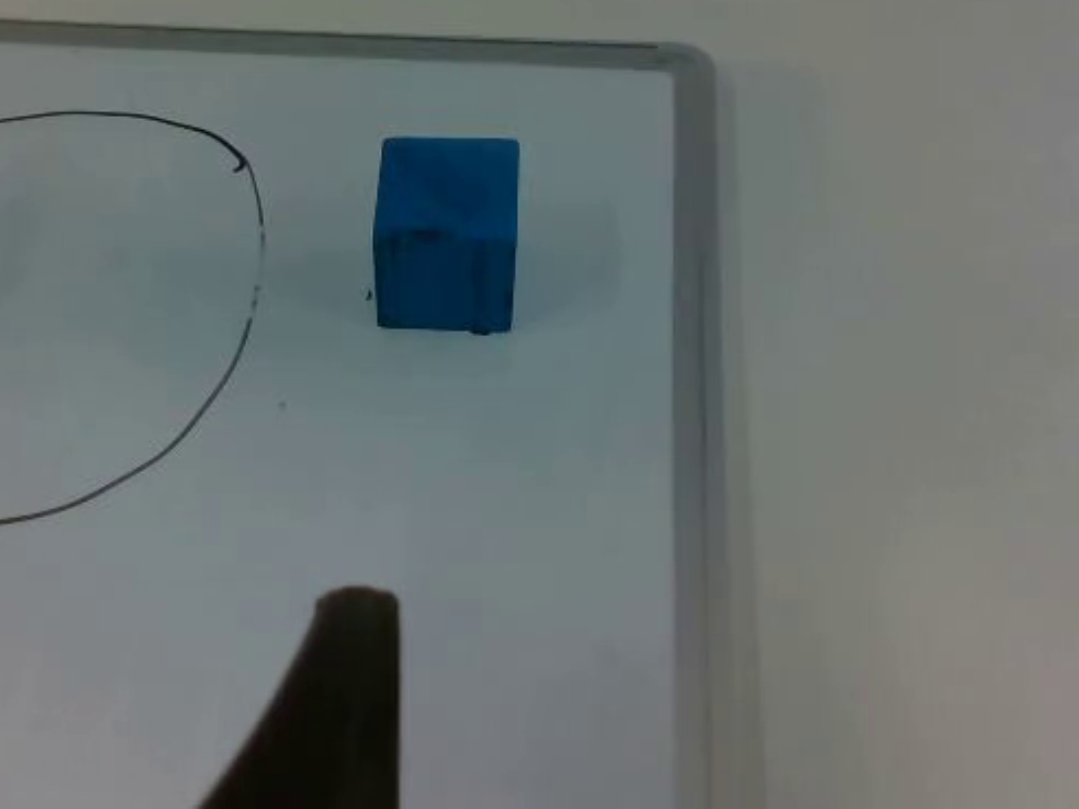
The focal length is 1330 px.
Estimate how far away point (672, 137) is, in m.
0.531
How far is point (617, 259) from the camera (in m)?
0.491
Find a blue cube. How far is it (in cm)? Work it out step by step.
Position in the image: (444, 237)
Opposite edges: (443, 329), (447, 138)
Apparent size = √((447 - 443)² + (329 - 138)²) = 191 px
True size ≈ 6.7 cm
Depth = focal length · true size / apparent size = 1330 · 6.7 / 191 = 46.7 cm
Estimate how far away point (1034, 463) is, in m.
0.426
